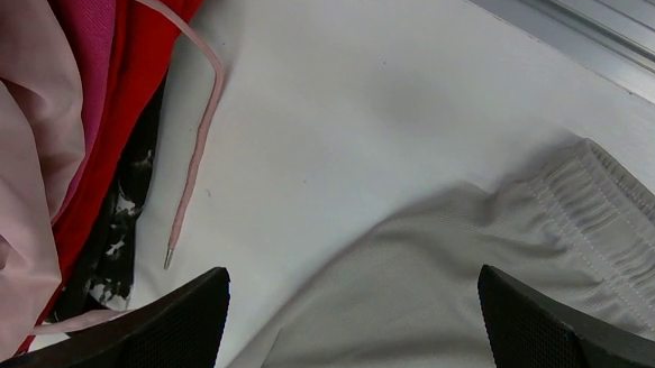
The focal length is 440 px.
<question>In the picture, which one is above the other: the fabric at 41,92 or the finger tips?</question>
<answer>The fabric at 41,92.</answer>
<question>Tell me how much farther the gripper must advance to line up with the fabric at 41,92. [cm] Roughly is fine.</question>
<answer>8 cm.</answer>
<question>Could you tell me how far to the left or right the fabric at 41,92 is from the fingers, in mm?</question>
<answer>129 mm left.</answer>
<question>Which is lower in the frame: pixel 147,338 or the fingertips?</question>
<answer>Pixel 147,338.</answer>
